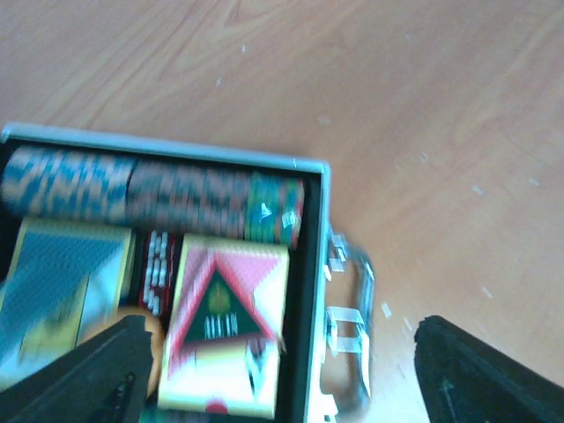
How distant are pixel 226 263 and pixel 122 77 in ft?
0.541

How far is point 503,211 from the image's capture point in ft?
0.844

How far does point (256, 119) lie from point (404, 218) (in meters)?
0.131

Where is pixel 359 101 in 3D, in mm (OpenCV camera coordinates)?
(63, -86, 267)

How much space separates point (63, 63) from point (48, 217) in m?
0.129

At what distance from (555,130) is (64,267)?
36.7cm

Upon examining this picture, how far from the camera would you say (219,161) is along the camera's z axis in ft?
0.707

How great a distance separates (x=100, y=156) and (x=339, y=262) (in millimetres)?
159

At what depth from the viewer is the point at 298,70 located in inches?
10.55

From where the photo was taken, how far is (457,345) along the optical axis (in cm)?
7.3

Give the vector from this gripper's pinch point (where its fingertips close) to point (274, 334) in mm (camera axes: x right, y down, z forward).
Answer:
(-4, 35, 102)

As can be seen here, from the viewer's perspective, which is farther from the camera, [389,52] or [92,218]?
[389,52]

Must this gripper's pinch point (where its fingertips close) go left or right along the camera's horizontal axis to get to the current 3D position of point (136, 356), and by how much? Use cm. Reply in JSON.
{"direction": "left", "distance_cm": 3.7}

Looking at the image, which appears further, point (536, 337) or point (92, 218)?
point (536, 337)

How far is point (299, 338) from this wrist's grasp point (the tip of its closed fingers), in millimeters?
108

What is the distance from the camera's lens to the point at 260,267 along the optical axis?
0.207 metres

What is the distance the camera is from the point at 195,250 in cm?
20.6

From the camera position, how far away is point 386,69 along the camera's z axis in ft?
0.900

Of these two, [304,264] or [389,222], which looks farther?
[389,222]

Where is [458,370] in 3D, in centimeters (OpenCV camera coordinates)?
(3.8, 3.3, 7.2)

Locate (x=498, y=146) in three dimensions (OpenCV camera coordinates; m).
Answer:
(0.172, -0.052, 0.268)

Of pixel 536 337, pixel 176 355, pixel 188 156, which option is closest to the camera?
pixel 176 355

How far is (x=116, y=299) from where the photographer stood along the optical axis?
0.652 feet

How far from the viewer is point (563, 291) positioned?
0.814 ft

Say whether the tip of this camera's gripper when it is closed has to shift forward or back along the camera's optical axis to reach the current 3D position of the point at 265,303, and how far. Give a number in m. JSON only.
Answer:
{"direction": "forward", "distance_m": 0.107}

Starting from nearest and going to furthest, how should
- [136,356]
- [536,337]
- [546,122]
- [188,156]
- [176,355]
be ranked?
[136,356], [176,355], [188,156], [536,337], [546,122]

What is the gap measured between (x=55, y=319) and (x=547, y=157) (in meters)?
0.360
